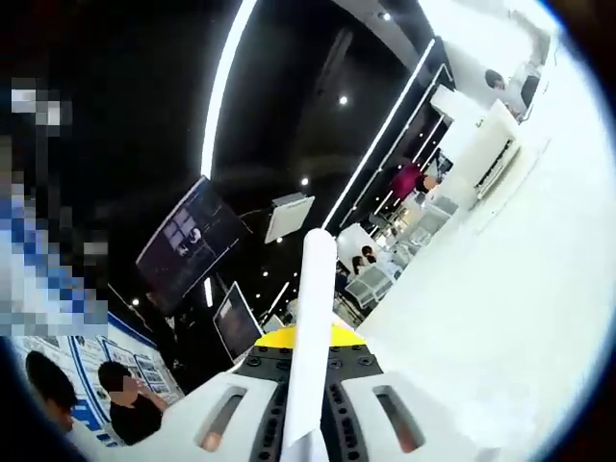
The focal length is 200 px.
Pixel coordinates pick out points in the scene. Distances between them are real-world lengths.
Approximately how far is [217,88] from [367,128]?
321.6 cm

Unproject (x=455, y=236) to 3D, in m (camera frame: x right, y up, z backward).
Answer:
(0.455, -0.006, -0.508)

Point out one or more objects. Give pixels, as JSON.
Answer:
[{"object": "white table", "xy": [501, 288]}, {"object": "papers", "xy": [314, 328]}]

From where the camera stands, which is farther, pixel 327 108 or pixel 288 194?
pixel 288 194

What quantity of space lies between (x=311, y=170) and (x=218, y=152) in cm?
184.1

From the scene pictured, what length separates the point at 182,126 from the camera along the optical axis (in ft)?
5.356

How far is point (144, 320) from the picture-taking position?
2968 mm

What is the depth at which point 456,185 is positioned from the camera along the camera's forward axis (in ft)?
1.791

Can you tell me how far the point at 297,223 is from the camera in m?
4.136

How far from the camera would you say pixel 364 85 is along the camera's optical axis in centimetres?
264.0

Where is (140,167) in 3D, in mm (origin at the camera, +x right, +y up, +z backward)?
(-1873, 738, -1578)

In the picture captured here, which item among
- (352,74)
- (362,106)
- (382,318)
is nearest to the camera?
(382,318)

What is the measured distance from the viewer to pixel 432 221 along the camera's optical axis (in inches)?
37.97

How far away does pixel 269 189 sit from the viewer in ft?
10.727

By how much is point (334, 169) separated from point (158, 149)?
3.285m

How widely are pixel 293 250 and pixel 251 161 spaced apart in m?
2.951

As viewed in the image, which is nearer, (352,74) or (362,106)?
(352,74)

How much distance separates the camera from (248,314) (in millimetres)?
620
